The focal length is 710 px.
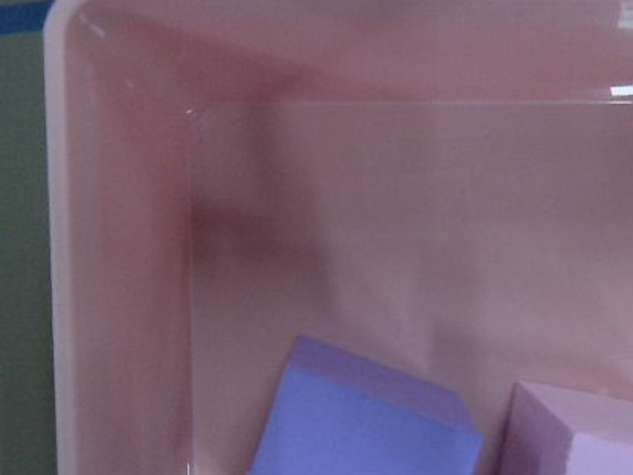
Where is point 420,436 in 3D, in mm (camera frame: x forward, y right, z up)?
(199, 29, -56)

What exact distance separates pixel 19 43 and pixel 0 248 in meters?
0.07

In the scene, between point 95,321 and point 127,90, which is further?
point 127,90

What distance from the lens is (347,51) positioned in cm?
19.9

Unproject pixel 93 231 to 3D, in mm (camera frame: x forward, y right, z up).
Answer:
(177, -54, 2)

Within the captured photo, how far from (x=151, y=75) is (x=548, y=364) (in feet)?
0.56

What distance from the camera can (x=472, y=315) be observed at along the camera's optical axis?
25.8cm

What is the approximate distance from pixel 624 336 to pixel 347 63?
0.480 ft

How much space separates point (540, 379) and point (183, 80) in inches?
6.50

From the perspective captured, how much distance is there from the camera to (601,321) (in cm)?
25.7

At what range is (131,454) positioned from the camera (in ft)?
0.66

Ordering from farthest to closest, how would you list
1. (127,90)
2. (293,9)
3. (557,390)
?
(557,390) > (127,90) > (293,9)

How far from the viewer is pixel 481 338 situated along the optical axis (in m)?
0.26

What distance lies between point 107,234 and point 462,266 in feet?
0.42

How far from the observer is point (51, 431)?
0.871ft

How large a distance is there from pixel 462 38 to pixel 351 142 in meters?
0.08

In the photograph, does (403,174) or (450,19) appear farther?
(403,174)

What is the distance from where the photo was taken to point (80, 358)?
6.65 inches

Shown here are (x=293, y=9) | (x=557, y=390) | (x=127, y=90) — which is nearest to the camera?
(x=293, y=9)

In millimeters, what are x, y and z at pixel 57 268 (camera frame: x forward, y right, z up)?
(164, -58, -7)

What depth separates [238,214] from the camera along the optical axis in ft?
0.85

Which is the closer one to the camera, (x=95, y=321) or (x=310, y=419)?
(x=95, y=321)

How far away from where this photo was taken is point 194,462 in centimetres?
26.1
